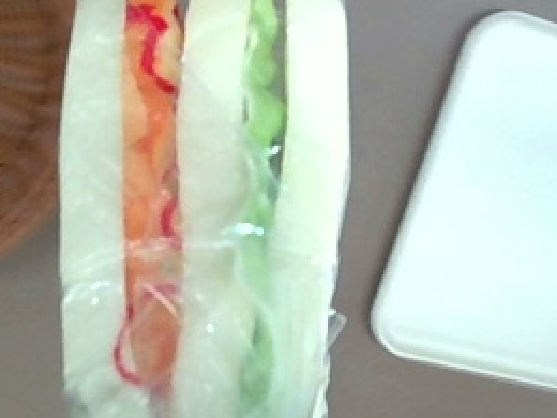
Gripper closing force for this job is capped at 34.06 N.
Q: Hey, which is nearer the camera, the spot at pixel (515, 339) or the spot at pixel (228, 412)? Tell me briefly.
A: Looks like the spot at pixel (228, 412).
Q: camera to the sandwich located at (204, 228) distance pls
Tell me briefly.
A: Close to 119 millimeters.
Q: Depth of the spot at pixel (163, 273) from the viewer? Tell me briefly.
A: Roughly 117 millimeters from the viewpoint.
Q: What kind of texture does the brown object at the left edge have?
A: A woven-looking, ribbed texture
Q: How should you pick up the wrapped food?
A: Grip it gently across its sides so the soft layers aren't squashed.
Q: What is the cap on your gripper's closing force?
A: 34.06 N
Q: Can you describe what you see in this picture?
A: A plastic-wrapped sandwich with orange and green fillings lies on a grey-brown surface between part of a brown, woven-looking basket and a white, tray-like object with rounded corners.
Q: how far apart the spot at pixel (498, 361) and the sandwich located at (204, 228)
Tell me briefly.
A: ~571 millimeters
